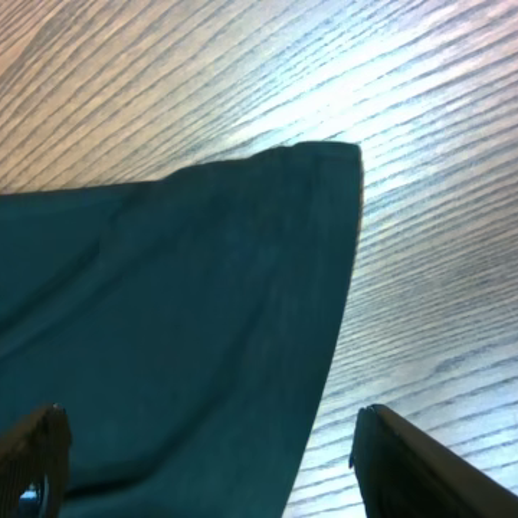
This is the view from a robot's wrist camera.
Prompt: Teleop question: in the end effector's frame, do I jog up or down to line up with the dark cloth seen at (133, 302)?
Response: down

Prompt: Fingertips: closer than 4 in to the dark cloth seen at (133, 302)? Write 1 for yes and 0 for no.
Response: 0

